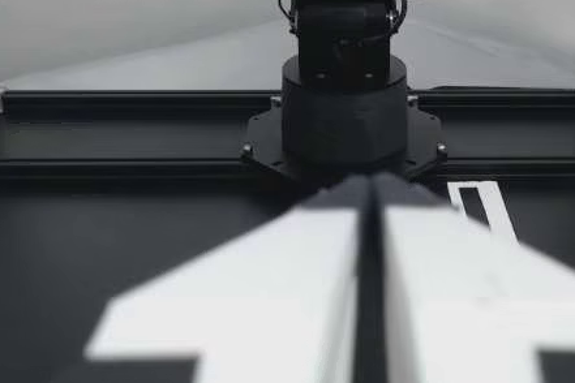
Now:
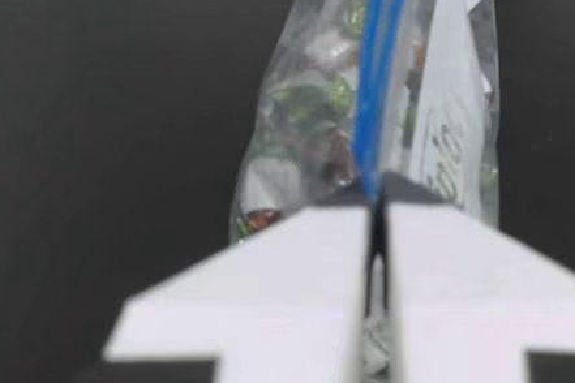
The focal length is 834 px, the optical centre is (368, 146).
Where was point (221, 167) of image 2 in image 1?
out of view
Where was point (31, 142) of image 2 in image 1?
out of view
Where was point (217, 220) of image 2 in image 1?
out of view
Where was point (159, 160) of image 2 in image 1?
out of view
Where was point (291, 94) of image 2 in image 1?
out of view
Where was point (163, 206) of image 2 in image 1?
out of view
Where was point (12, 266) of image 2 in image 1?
out of view
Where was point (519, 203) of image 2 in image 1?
out of view
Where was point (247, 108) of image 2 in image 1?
out of view
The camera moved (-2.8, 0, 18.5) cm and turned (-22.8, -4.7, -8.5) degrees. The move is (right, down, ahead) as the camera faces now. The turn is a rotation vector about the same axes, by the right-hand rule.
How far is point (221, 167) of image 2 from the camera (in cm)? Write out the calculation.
Same point in image 1: out of view, so can't triangulate
Depth ≈ 29.5 cm
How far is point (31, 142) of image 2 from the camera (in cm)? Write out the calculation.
Same point in image 1: out of view, so can't triangulate
Depth ≈ 29.5 cm
